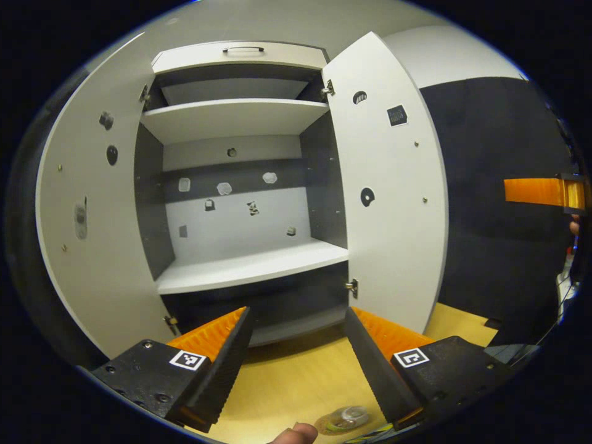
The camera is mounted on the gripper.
The depth at point (195, 237) is 570 mm.
Measured from the camera, point (277, 179) is 658 mm away.
Depth-wise, point (253, 174) exceeds point (361, 154) by 273 mm.
Point (288, 151) sits 668 mm from the camera.
Between point (277, 179) and point (361, 154), the distance is 361 mm.
